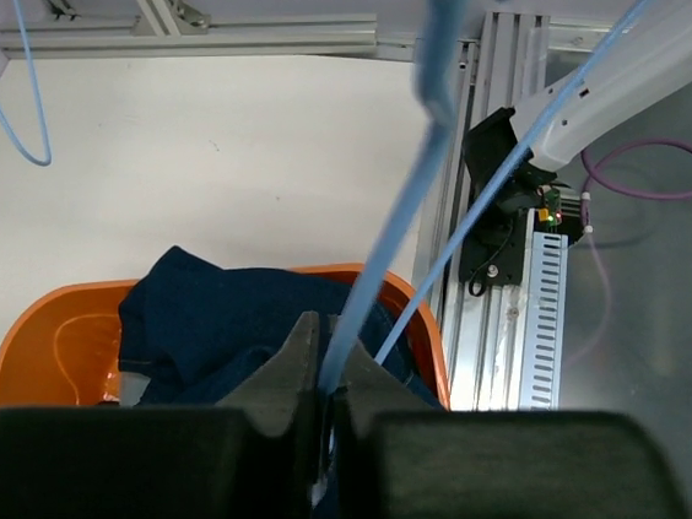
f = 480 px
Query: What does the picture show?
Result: A gripper with dark jaws points at dark blue fabric in an orange container on a white surface, with metal rails and a white arm-like part to the right.
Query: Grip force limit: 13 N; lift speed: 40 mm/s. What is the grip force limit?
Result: 13 N
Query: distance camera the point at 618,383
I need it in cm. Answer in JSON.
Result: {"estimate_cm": 50.7}
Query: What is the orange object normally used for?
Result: It is normally used for holding or carrying things such as laundry.
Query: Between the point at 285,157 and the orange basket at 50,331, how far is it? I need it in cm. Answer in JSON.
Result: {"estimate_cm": 35.1}
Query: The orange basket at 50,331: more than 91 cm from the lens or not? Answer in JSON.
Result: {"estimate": false}
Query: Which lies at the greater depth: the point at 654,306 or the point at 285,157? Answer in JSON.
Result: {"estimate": "point at 285,157"}
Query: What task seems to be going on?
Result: Handling cloth in a container
